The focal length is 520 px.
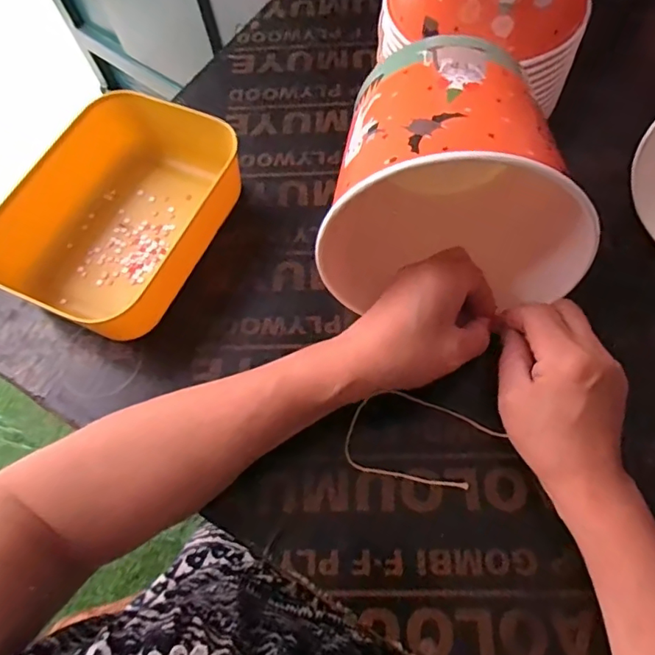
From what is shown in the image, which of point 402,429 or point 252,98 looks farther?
point 252,98

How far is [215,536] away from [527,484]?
1.233 feet

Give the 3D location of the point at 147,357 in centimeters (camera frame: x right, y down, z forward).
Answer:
(-13.5, 2.2, 39.5)

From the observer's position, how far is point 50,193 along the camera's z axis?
41.5 centimetres

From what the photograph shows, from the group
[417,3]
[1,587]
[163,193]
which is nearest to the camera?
[1,587]

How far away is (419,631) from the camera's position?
0.308m

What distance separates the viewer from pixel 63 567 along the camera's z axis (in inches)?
12.00

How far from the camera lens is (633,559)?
26.6cm

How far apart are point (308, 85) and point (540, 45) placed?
0.219m

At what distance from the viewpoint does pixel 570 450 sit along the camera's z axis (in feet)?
0.946

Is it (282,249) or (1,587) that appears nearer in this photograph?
(1,587)

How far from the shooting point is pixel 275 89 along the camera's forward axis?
1.643 feet

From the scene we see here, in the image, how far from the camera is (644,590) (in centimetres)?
26.2

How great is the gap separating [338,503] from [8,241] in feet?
1.031

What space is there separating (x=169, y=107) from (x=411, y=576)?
0.408 m

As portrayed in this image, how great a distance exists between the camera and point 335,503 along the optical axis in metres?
0.343

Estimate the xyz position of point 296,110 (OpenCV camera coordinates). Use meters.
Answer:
(-0.029, -0.207, 0.490)

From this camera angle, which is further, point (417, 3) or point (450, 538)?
point (417, 3)

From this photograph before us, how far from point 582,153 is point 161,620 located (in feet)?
1.504

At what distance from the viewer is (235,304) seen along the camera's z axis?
404 mm

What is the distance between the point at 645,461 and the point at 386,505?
6.89 inches

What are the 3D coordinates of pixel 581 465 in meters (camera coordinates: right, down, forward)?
(0.143, 0.077, 0.286)

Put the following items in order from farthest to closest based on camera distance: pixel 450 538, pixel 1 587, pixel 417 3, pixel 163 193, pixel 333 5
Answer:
pixel 333 5 → pixel 163 193 → pixel 417 3 → pixel 450 538 → pixel 1 587
